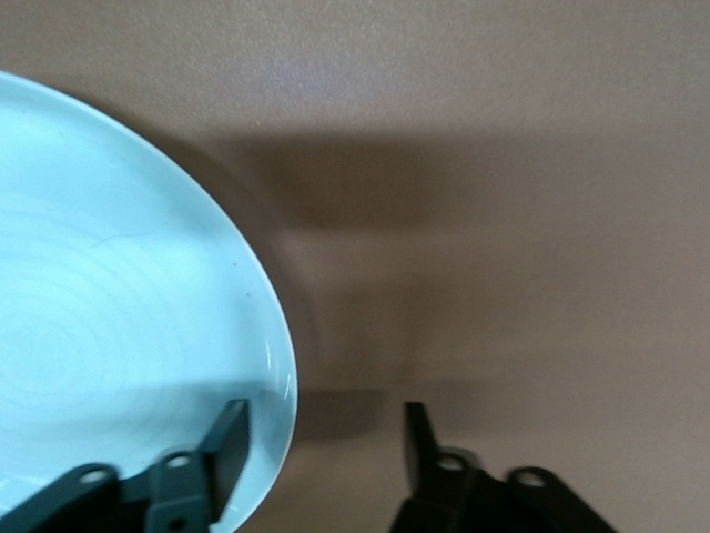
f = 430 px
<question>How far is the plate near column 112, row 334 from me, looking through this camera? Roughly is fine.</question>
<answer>Approximately 6 inches.</answer>
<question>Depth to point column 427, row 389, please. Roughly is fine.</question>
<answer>Approximately 6 inches.</answer>
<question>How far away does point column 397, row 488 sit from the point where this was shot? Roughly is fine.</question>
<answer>Approximately 7 inches.</answer>
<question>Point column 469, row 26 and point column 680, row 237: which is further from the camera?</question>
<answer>Point column 680, row 237.</answer>
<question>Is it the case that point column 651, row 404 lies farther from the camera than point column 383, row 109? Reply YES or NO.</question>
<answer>YES.</answer>
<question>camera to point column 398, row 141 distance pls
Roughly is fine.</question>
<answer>Approximately 5 inches.</answer>
